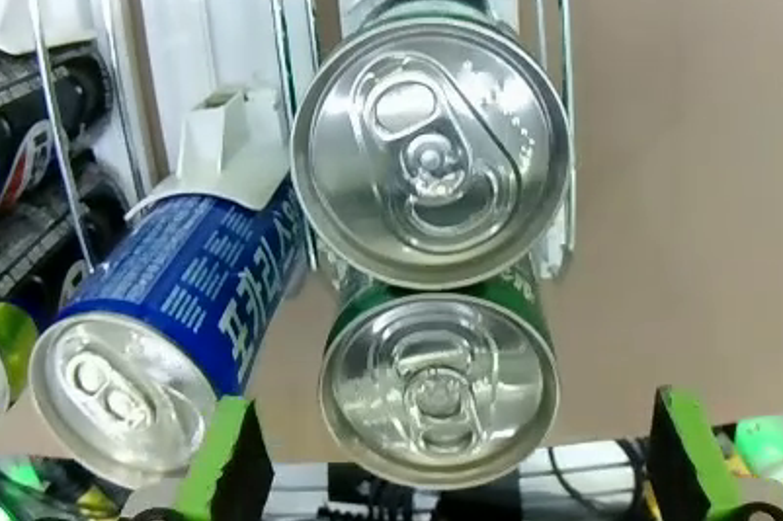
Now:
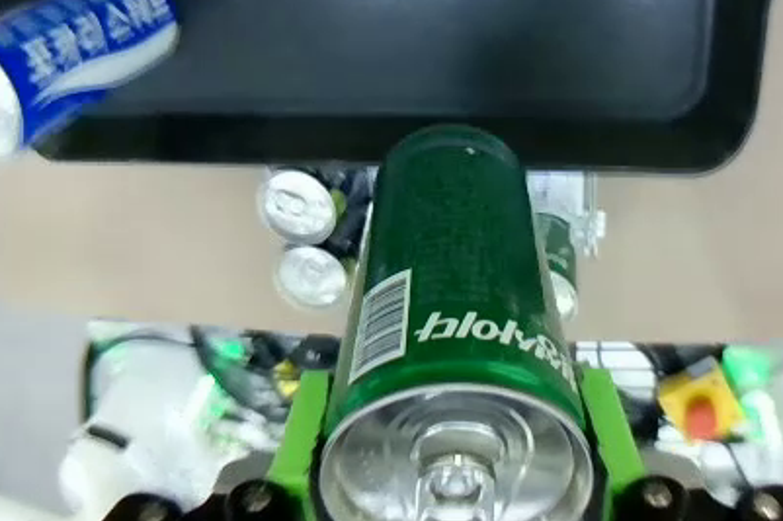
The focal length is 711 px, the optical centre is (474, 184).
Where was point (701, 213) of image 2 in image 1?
[739, 186]
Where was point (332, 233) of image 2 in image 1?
out of view
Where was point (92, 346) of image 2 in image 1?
out of view
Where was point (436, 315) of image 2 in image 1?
moved
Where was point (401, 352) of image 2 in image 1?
moved
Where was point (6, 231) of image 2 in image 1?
out of view
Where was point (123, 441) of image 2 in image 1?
out of view
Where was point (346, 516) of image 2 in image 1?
on the gripper
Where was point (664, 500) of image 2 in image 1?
on the gripper
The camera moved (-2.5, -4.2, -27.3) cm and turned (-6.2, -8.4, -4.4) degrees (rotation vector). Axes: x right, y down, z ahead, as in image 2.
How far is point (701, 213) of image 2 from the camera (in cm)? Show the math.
Same point in image 1: (739, 186)
Lens distortion: too large to triangulate
Estimated depth: about 54.0 cm
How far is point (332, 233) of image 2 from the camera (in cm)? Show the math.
Same point in image 1: out of view, so can't triangulate
Estimated depth: about 45.9 cm
